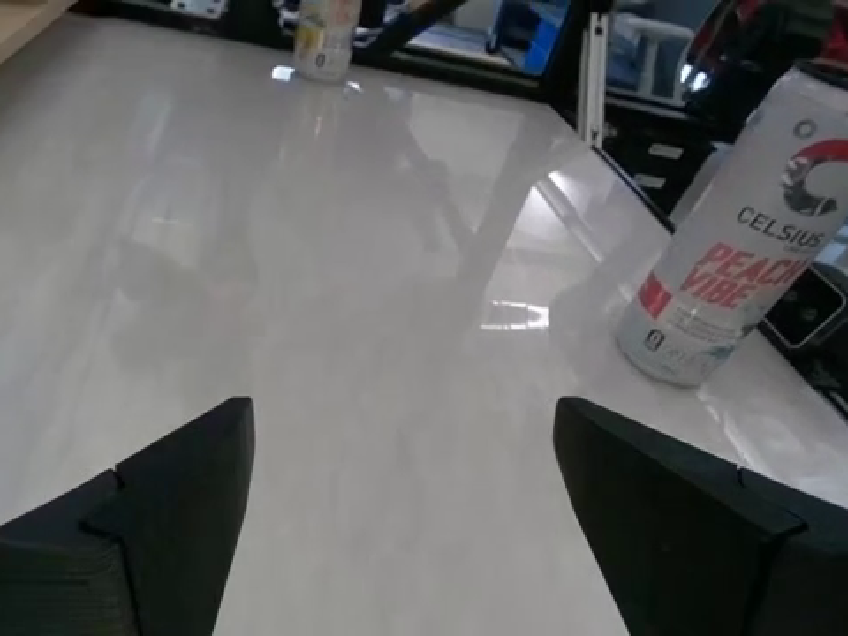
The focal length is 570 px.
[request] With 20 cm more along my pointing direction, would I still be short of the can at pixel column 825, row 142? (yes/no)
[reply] no
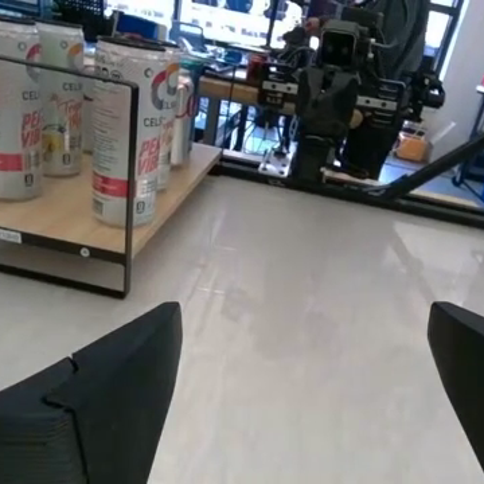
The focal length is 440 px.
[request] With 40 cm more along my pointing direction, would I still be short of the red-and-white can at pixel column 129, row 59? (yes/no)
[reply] no
